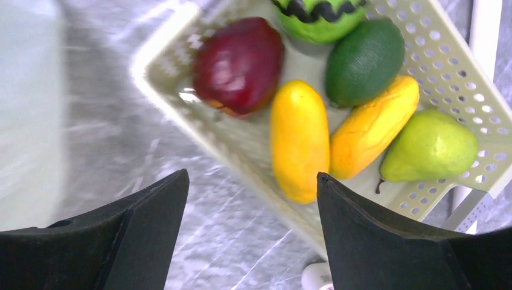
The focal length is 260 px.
Rotate this picture by 180°. Which side is the green pear on relative to the maroon fruit located at [240, 65], right or left? -> left
To approach the maroon fruit located at [240, 65] from the side facing the green pear, do I come in from the right or left, in the camera view? -> right
If you crop this photo a little at a time from the top edge, which of the green pear or the plain dark green oval fruit located at [364, 60] gets cut off first? -> the plain dark green oval fruit
If a scanner read this picture from top to bottom, which of the maroon fruit located at [240, 65] or the green pear would get scanned last? -> the green pear
